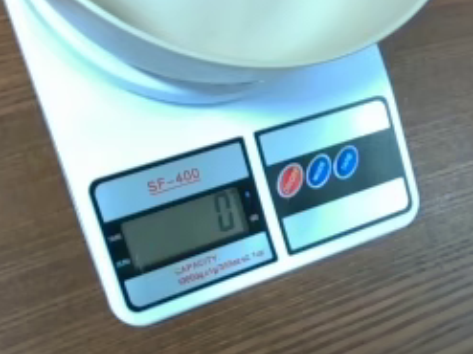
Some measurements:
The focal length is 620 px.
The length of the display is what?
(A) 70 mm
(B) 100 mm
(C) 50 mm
C

